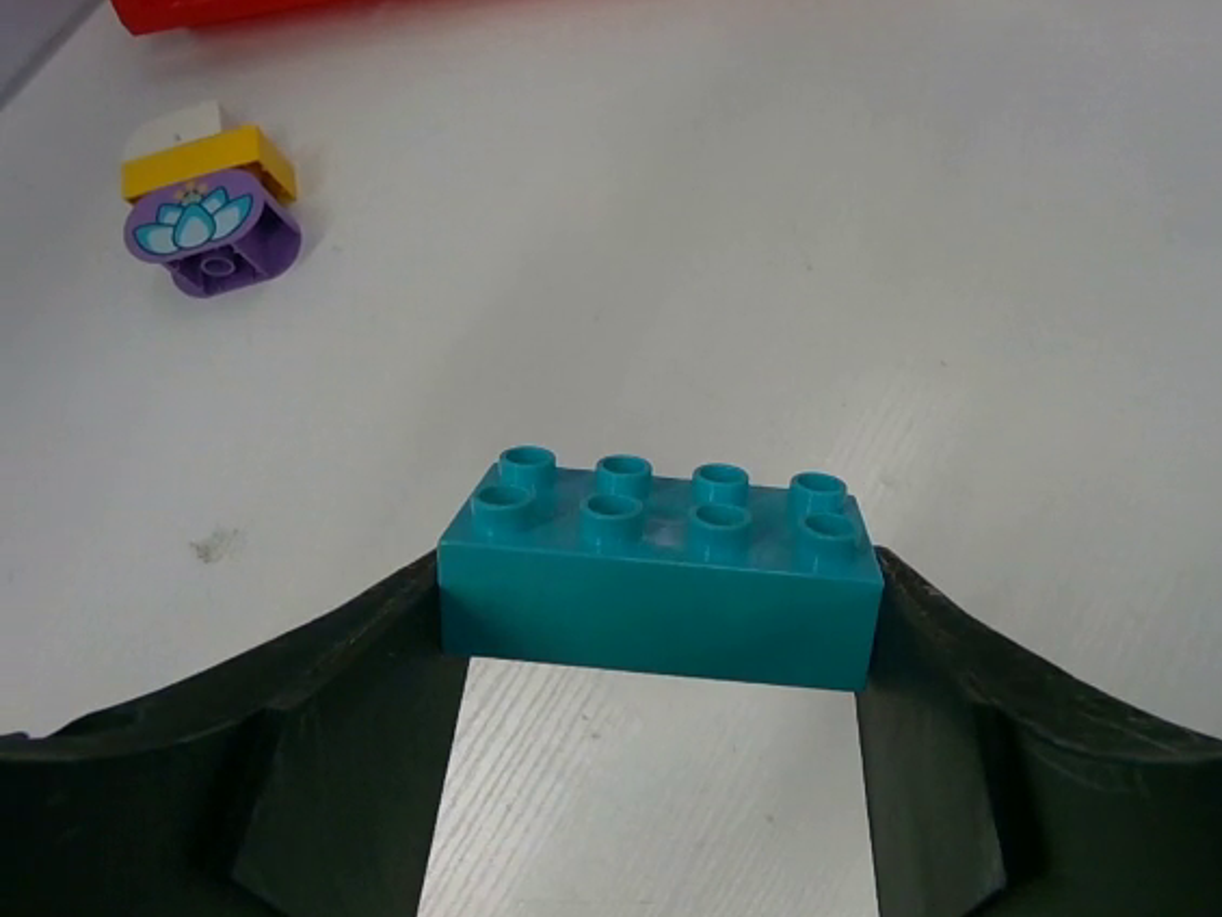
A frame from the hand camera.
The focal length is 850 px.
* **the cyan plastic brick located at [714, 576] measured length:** 62 mm
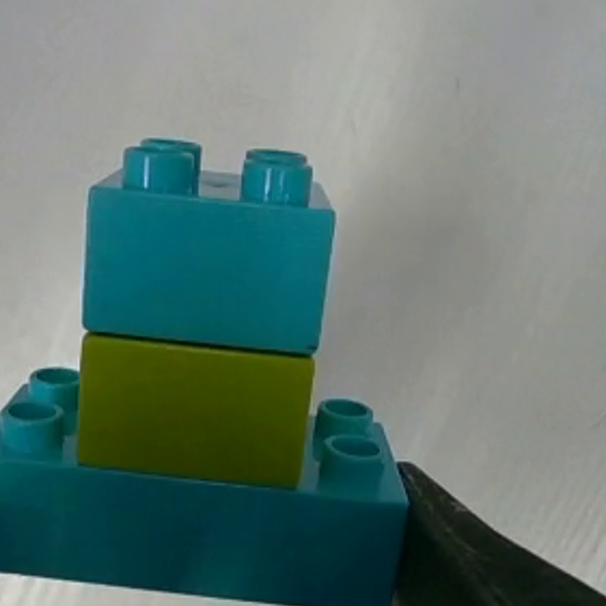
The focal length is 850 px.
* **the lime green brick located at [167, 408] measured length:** 30 mm
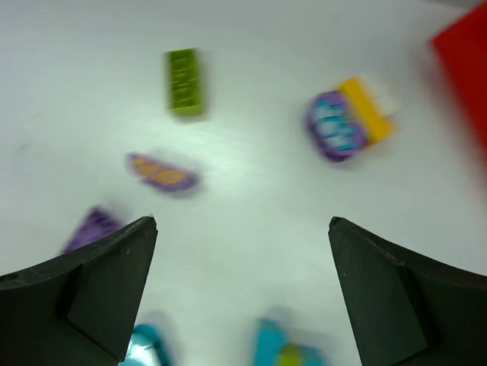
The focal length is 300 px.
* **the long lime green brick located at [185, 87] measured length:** 66 mm
